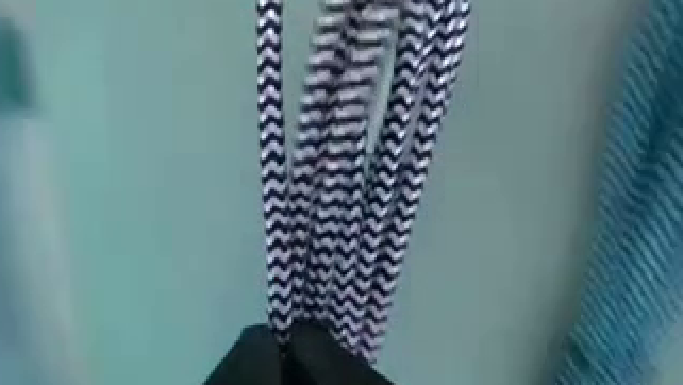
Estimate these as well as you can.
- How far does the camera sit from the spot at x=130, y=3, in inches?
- 6.5 in
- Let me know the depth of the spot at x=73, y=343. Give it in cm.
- 19.6 cm
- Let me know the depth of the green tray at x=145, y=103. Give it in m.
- 0.172 m
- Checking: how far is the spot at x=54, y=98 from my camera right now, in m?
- 0.179 m
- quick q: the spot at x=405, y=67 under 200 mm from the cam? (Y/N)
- Y
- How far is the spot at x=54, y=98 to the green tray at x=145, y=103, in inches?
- 1.1 in
